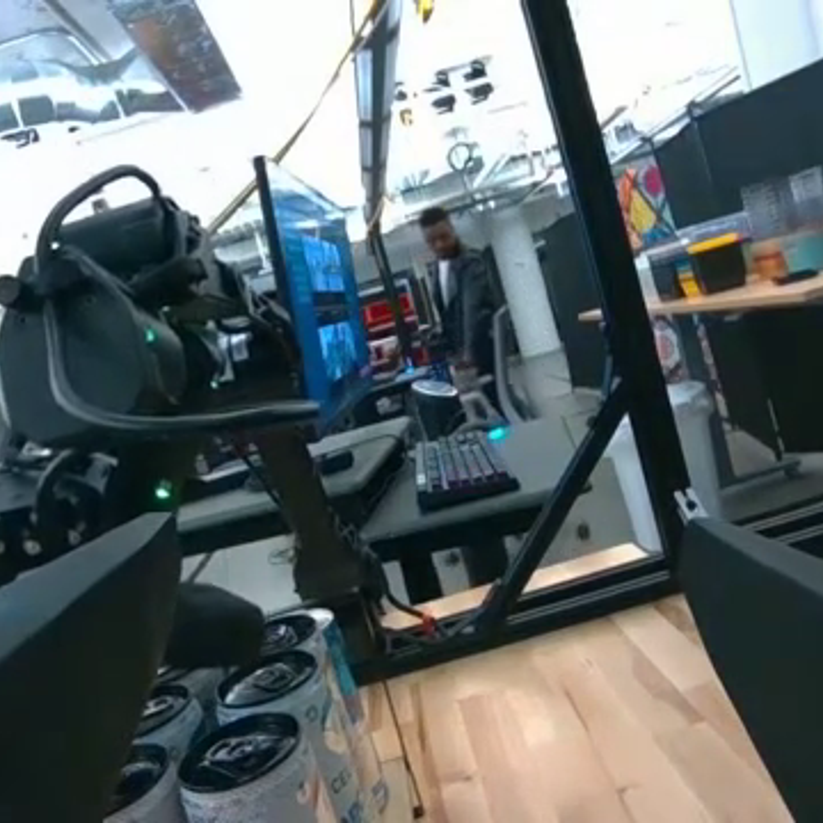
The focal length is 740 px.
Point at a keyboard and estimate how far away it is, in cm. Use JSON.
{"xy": [462, 476], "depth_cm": 117.6}
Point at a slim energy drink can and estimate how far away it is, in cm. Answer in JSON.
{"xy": [250, 769], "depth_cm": 30.6}
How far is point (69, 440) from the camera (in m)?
0.289
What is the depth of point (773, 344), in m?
3.478
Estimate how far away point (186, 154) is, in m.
4.508
